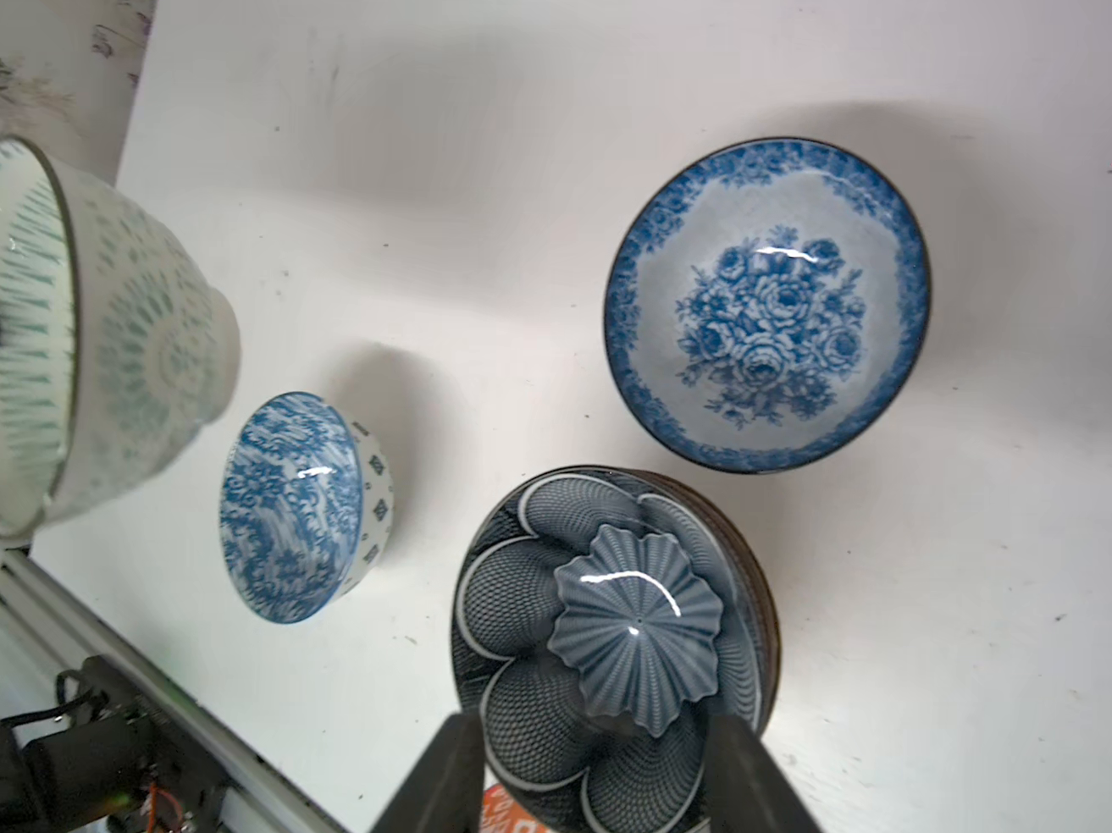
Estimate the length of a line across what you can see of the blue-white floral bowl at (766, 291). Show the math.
Real size ≈ 11.5 cm
Edges: (605, 305), (929, 305)
Apparent size = 929 - 605 = 324 px
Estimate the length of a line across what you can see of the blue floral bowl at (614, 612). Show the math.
Real size ≈ 11.4 cm
Edges: (516, 798), (701, 499)
Apparent size = √((701 - 516)² + (798 - 499)²) = 352 px
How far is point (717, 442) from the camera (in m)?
0.22
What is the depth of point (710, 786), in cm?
9.1
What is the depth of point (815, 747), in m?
0.23
